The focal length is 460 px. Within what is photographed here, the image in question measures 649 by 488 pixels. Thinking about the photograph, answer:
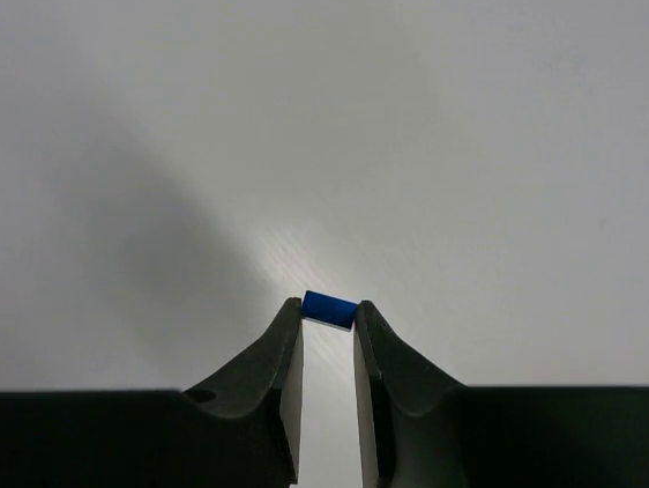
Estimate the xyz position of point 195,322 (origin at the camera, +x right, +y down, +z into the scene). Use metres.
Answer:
(-0.087, 0.053, 0.311)

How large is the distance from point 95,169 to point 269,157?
0.377 ft

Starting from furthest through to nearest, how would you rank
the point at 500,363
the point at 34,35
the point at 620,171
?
the point at 620,171 > the point at 500,363 > the point at 34,35

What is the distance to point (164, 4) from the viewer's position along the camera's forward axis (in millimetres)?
311

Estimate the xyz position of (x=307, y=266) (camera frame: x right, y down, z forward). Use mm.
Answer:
(-12, 16, 326)

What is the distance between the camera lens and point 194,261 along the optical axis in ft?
1.024

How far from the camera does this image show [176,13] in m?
0.312

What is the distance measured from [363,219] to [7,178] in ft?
0.773

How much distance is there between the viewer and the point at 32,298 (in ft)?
0.964

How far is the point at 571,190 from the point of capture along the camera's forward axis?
364 mm

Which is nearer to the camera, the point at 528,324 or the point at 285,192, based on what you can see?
the point at 285,192

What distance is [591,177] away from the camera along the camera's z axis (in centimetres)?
36.8

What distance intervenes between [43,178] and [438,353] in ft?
0.981

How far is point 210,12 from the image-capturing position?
0.317 m

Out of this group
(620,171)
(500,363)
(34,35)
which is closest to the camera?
(34,35)

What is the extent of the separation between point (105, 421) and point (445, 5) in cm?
38.8

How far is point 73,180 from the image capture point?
0.299 metres

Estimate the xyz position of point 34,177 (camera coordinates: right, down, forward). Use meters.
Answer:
(-0.187, -0.043, 0.295)

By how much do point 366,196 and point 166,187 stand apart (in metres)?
0.140

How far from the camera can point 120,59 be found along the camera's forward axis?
306 millimetres

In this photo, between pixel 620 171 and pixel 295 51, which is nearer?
pixel 295 51

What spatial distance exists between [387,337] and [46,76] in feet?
0.993
